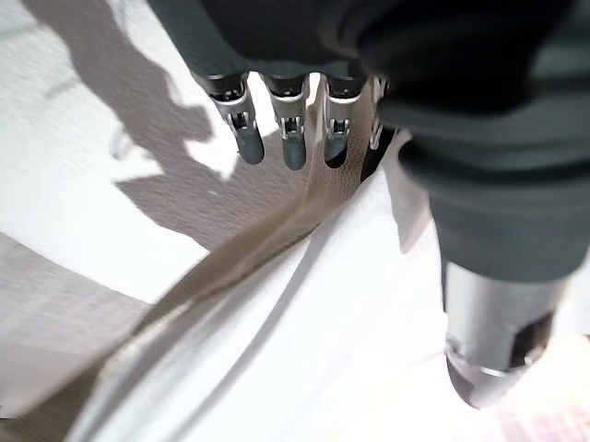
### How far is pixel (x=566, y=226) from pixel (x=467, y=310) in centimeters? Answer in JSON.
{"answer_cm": 3.5}

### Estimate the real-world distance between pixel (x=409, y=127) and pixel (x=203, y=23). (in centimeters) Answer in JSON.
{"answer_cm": 5.4}

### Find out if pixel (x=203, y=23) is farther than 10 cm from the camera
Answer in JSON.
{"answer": false}

